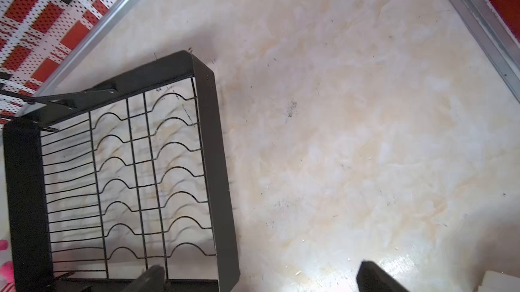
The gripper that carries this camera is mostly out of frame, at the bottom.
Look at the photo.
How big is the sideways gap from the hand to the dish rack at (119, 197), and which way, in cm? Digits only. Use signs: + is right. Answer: -24.5
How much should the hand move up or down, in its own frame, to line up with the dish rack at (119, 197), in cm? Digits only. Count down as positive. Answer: 11.1
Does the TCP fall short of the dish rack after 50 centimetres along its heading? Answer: no
